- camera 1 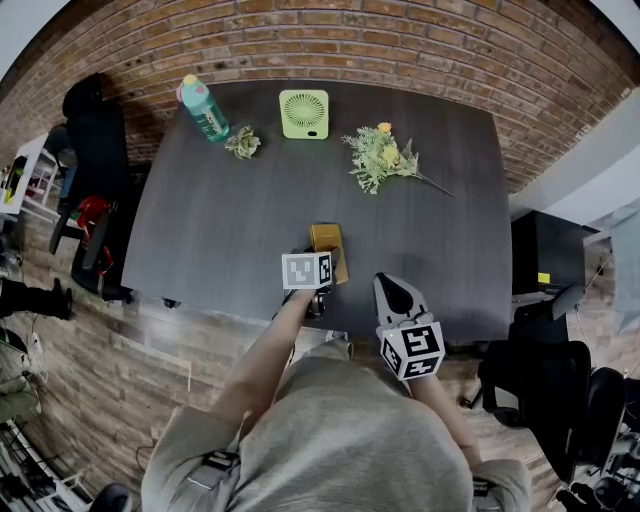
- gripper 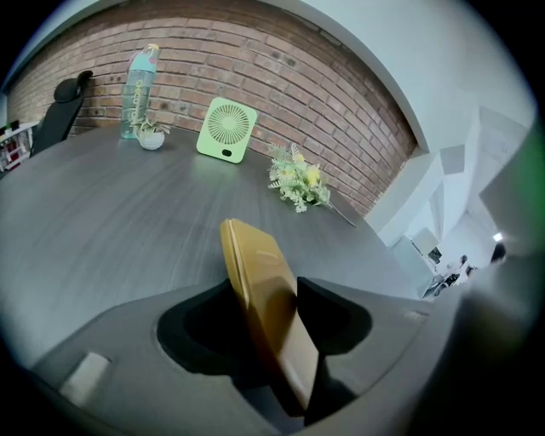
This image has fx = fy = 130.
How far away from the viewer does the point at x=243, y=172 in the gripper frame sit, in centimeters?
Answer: 32.2
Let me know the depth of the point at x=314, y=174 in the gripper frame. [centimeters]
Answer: 31.8
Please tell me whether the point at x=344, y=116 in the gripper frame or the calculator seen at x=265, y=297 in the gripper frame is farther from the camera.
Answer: point at x=344, y=116 in the gripper frame
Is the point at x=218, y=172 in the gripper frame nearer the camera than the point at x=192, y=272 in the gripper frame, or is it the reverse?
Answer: point at x=192, y=272 in the gripper frame
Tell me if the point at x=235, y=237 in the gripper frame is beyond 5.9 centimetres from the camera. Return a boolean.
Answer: True
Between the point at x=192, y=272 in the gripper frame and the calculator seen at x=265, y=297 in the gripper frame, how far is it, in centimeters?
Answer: 7.4
